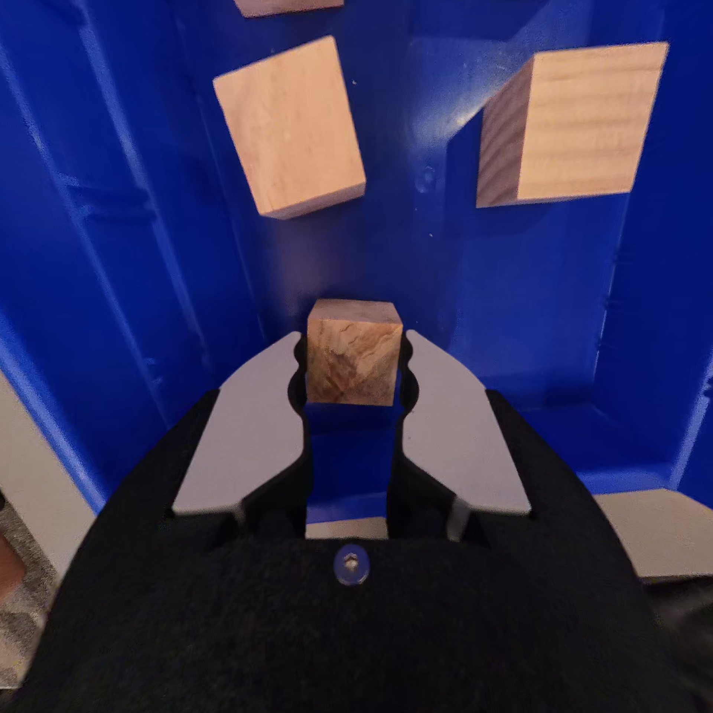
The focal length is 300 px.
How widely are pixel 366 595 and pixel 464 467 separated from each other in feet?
0.114

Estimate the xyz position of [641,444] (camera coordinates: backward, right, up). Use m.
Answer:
(-0.148, 0.141, -0.044)

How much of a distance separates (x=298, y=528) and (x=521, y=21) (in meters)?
0.229

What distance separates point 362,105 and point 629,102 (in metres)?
0.091

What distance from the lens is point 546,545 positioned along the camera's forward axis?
55 millimetres

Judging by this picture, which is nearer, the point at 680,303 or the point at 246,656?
the point at 246,656

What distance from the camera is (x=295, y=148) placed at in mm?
97

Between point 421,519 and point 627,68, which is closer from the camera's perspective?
point 421,519

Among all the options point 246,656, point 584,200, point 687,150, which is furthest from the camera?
point 584,200

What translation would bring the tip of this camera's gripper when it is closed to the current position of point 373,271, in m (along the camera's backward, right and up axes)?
(-0.006, 0.009, 0.033)

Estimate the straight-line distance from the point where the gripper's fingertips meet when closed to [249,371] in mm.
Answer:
57

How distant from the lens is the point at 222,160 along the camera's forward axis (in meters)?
0.131

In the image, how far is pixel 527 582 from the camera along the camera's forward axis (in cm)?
4.7

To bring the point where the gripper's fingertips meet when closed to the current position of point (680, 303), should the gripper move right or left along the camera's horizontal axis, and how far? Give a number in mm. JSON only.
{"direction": "right", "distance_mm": 134}

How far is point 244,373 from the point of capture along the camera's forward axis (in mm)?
100

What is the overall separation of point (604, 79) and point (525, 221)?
5.5cm

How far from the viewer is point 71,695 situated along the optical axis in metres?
0.037

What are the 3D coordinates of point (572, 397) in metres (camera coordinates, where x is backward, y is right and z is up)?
(-0.176, 0.128, -0.024)

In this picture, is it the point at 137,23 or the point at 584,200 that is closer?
the point at 137,23

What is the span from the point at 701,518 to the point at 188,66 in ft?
1.337

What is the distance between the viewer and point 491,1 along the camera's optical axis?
11.2 cm

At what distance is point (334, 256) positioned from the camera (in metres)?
0.147

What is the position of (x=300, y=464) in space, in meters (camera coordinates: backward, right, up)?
(-0.071, -0.013, -0.026)

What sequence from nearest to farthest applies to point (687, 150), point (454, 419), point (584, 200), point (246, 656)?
1. point (246, 656)
2. point (454, 419)
3. point (687, 150)
4. point (584, 200)

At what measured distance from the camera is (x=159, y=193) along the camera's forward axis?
0.098 metres

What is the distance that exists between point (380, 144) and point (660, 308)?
0.462ft

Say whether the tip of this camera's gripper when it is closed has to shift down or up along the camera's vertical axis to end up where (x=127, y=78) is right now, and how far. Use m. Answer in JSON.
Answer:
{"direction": "up", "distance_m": 0.073}
